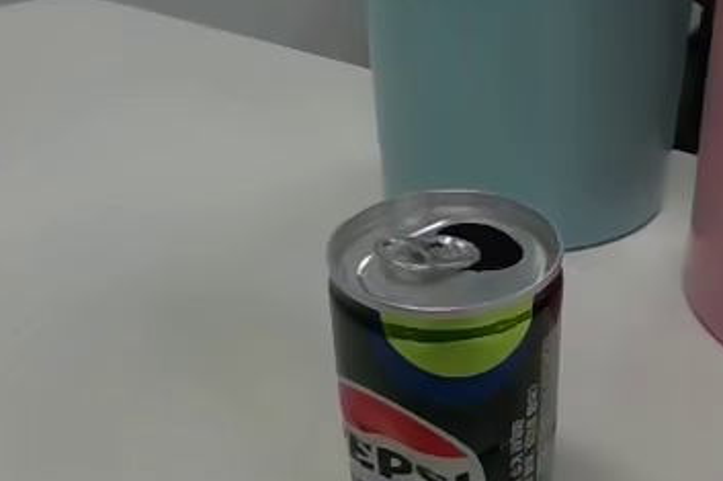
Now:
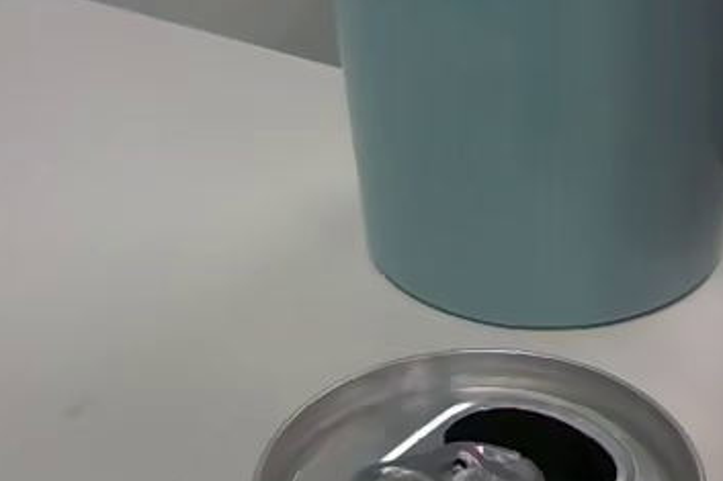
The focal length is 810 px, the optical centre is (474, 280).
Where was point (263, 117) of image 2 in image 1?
[298, 102]
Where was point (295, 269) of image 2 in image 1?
[332, 210]
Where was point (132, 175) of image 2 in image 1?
[194, 142]
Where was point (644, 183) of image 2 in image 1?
[597, 141]
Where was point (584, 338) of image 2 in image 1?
hidden
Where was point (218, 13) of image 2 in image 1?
[234, 22]
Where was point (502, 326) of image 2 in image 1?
hidden
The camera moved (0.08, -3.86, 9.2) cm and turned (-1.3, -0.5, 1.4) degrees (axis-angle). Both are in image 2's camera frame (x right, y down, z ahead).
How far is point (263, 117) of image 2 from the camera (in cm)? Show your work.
Same point in image 1: (298, 102)
Lens distortion: small
Without the rotation = (298, 102) rotated by (1.3, 0.5, -1.4) degrees = (300, 87)
Shift in x = 300 − 263 = 37 px
Pixels from centre = 300 − 474 = -174 px
Depth = (focal length × move right − pixels from centre × move ahead) ÷ shift = (810 × 0.08 − (-174) × 9.2) ÷ 37 = (64.8 − (-1600.8)) ÷ 37 = 1665.6 ÷ 37 = 45.0 cm
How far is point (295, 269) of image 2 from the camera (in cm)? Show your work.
Same point in image 1: (332, 210)
Lens distortion: small
Without the rotation = (332, 210) rotated by (1.3, 0.5, -1.4) degrees = (337, 195)
Shift in y = 195 − 269 = -74 px
Pixels from centre = 195 − 280 = -85 px
Depth = (focal length × move down − pixels from centre × move ahead) ÷ shift = (810 × (-3.86) − (-85) × 9.2) ÷ (-74) = (-3126.6 − (-782)) ÷ (-74) = -2344.6 ÷ (-74) = 31.7 cm
